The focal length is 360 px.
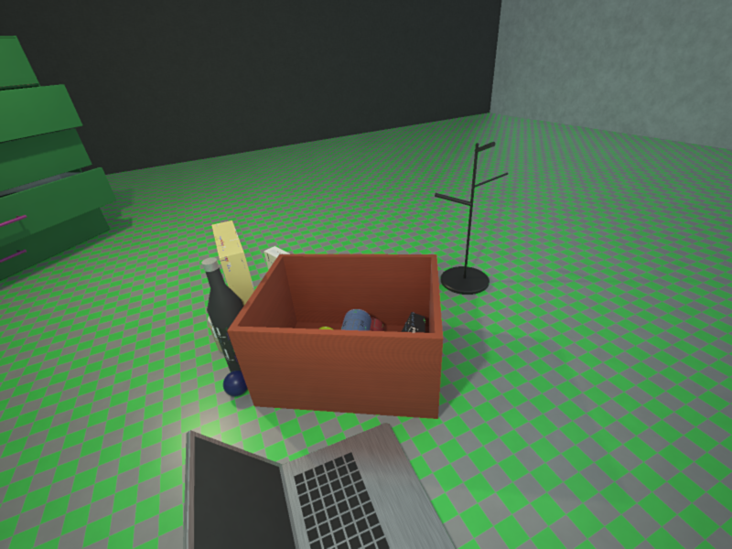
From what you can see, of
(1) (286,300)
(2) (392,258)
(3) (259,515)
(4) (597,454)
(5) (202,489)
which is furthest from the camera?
(1) (286,300)

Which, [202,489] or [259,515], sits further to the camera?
[259,515]

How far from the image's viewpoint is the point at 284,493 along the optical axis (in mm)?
612

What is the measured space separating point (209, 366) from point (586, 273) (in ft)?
3.779

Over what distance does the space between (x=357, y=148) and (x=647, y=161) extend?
1874 millimetres

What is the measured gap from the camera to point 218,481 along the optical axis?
1.697 ft

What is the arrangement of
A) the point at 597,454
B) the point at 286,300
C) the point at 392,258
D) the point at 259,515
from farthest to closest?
1. the point at 286,300
2. the point at 392,258
3. the point at 597,454
4. the point at 259,515

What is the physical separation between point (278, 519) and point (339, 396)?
0.776 ft

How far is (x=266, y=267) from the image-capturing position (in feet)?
4.322

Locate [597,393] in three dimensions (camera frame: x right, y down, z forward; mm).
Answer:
(491, 254, 764)

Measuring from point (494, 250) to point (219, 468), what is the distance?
3.625ft

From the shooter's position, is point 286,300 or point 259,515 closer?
point 259,515

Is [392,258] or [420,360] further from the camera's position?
[392,258]

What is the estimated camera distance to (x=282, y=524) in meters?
0.557

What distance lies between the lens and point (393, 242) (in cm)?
142.3

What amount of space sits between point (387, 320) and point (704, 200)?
5.184ft

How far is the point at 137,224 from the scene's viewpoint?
1764mm

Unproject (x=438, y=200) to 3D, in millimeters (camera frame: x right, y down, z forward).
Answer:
(357, -362, 1763)

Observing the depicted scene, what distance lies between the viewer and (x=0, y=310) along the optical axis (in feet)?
3.914

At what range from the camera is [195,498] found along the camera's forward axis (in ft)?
1.535

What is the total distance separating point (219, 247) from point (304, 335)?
0.343 m

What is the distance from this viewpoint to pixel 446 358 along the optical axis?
0.879 m

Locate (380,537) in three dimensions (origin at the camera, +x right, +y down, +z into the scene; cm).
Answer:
(2.2, 40.7, 55.6)
